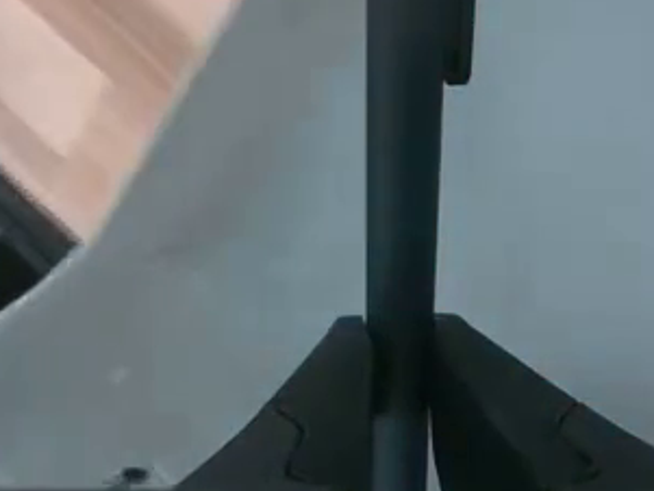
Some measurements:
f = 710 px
Which is more close to camera, point x=157, y=396 or point x=439, y=324? Point x=439, y=324.
As seen in the photo, which lies farther from the camera: point x=153, y=148 or point x=426, y=379? Point x=153, y=148.
Is it point x=405, y=470 or point x=198, y=294 that's farther from the camera? Point x=198, y=294.
Estimate how far from the lens point x=479, y=200 is. Approximately 6.9 in.
Distance from point x=405, y=470 to point x=157, y=396? Approximately 4.2 in.
If you measured straight from point x=439, y=324 to point x=426, y=379 with a ruler, what would you get? Approximately 0.3 in.
Please determine how far apart point x=153, y=148 and point x=198, y=294 are. Approximately 3.2 in.
